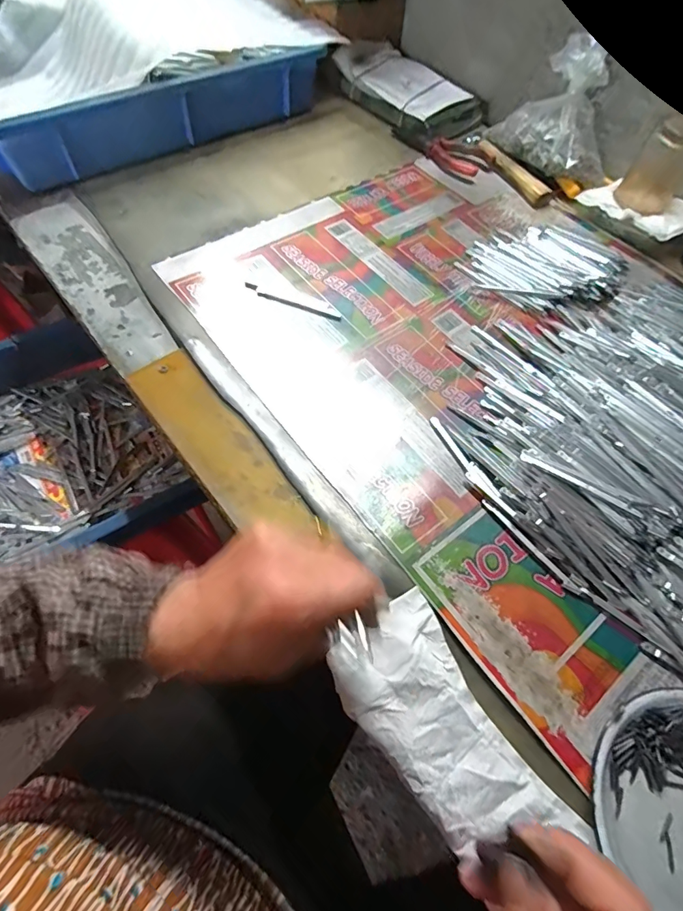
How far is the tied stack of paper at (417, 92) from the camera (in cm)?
63.4
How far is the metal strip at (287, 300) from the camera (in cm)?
44.4
